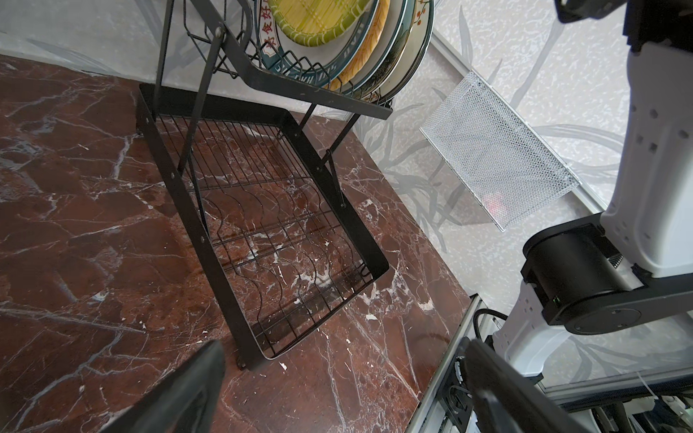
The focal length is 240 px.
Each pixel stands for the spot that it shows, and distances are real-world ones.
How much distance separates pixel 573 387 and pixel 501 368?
0.884 m

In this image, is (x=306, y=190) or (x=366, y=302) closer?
(x=366, y=302)

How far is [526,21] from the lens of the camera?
1.988 ft

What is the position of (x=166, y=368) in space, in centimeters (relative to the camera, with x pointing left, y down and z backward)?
(18.9, 15.2, -25.7)

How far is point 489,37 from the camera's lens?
0.657 m

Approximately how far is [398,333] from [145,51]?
693 mm

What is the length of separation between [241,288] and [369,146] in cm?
72.6

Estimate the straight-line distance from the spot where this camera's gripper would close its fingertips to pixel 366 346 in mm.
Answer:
364

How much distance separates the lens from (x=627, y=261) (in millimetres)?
231

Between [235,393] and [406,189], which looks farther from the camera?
[406,189]

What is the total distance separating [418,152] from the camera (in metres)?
0.826

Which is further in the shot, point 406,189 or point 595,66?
point 406,189

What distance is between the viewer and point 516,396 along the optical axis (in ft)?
0.219

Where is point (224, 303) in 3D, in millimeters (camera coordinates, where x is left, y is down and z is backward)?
(140, 96, -283)

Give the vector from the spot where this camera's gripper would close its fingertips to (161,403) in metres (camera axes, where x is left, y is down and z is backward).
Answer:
(0.050, -0.003, 0.030)

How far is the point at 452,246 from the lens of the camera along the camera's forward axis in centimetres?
79.7

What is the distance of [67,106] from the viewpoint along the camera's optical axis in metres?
0.344

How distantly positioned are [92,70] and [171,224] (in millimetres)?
307

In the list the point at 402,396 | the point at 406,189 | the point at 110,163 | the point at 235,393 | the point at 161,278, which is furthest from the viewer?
the point at 406,189

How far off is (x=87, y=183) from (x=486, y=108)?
82.2cm

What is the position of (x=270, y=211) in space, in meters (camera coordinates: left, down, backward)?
(0.141, -0.006, -0.458)

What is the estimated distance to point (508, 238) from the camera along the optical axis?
69.8 cm

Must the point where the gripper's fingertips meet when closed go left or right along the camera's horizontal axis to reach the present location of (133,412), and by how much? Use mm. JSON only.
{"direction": "left", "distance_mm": 55}

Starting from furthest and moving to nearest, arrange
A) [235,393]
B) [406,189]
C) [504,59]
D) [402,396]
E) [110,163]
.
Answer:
[406,189] > [504,59] > [402,396] > [110,163] > [235,393]

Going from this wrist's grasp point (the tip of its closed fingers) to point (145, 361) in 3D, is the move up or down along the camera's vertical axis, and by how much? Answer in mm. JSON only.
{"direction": "down", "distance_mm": 91}

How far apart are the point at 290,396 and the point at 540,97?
0.807m

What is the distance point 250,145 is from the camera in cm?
52.6
